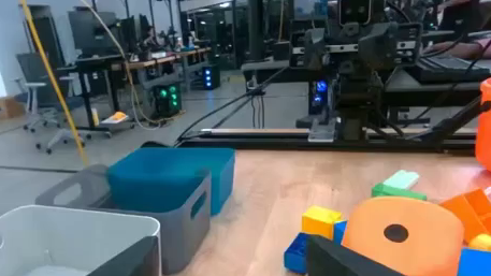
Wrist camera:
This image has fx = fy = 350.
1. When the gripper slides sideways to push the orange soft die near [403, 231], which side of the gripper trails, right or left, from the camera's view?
Left.
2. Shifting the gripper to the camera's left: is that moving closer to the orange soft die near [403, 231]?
No.
